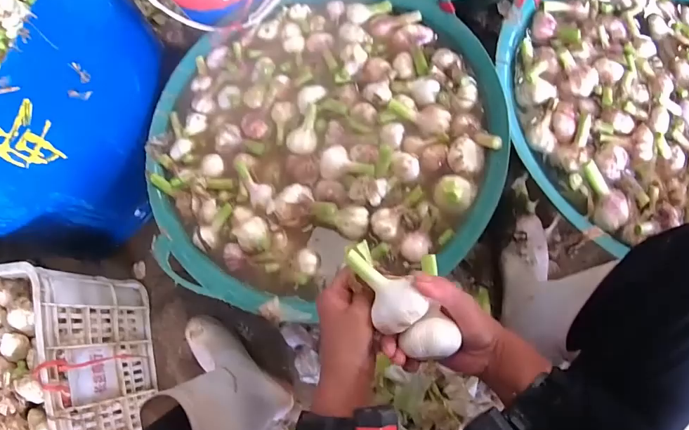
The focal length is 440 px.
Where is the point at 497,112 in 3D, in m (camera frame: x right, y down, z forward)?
(0.209, -0.134, 0.547)

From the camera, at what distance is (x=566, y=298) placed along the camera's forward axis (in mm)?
438

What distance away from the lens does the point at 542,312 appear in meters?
0.469

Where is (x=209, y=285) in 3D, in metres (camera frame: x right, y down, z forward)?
(-0.188, 0.102, 0.585)

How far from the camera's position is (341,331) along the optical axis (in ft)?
1.200

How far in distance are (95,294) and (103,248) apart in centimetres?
18.8

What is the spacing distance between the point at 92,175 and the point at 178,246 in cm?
20.4

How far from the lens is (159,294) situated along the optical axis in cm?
77.8

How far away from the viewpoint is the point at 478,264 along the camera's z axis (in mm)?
676

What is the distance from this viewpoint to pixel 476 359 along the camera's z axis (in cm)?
35.7

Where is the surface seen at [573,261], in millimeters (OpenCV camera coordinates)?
(384, 81, 650)

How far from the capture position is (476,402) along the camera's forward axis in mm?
549

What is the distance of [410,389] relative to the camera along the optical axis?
1.902 ft

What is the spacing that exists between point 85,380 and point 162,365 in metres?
0.175

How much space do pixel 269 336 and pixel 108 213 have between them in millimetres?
367

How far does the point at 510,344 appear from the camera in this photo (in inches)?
13.79
